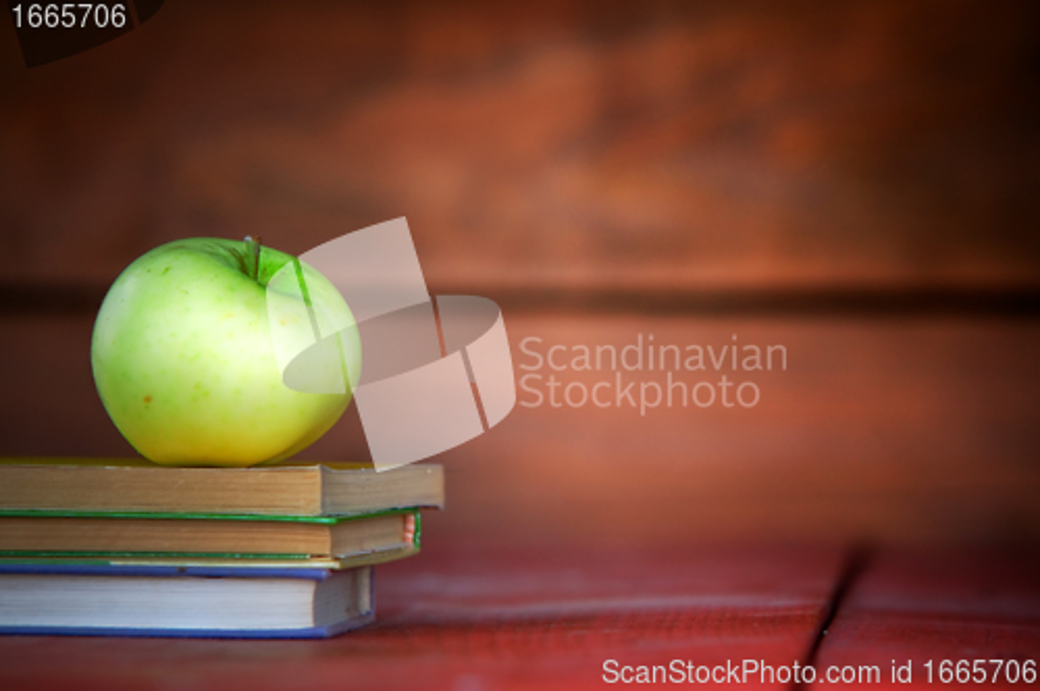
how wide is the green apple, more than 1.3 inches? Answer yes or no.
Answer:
yes
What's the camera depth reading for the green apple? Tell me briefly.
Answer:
Looks like 18.2 inches.
